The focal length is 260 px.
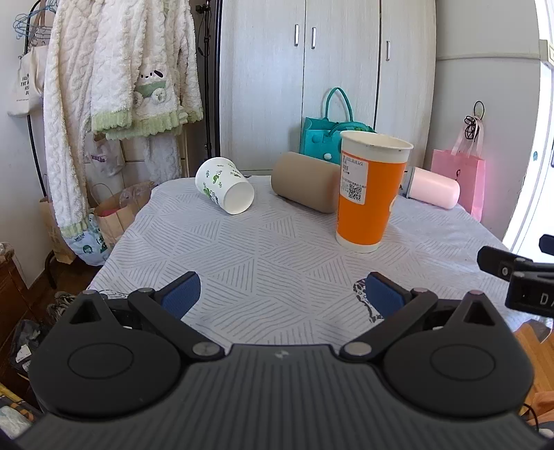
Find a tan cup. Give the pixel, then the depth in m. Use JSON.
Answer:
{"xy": [305, 181], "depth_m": 0.378}

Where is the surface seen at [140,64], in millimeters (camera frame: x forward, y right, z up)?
(551, -389, 415)

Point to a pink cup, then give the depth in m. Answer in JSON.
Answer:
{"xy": [435, 187], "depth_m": 0.432}

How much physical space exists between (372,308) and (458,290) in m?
0.121

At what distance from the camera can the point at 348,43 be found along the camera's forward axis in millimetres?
922

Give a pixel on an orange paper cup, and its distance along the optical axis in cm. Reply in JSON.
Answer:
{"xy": [369, 194], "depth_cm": 26.6}

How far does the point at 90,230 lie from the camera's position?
873 mm

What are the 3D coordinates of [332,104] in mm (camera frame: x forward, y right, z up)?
(1036, 227, 476)

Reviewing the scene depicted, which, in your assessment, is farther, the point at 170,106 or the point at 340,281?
the point at 170,106

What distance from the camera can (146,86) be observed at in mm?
612

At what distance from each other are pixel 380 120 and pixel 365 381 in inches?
49.19

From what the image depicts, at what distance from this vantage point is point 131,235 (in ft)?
0.982

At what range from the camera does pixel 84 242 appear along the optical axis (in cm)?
89.2

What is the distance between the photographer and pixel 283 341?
189 mm

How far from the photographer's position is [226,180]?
0.360m

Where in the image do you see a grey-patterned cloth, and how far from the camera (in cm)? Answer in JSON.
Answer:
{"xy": [277, 249], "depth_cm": 30.5}

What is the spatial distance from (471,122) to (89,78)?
146.7 cm

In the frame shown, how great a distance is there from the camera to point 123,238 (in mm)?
289

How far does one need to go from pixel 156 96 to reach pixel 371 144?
67.7cm

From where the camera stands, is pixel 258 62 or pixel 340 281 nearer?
pixel 340 281

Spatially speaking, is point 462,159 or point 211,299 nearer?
point 211,299
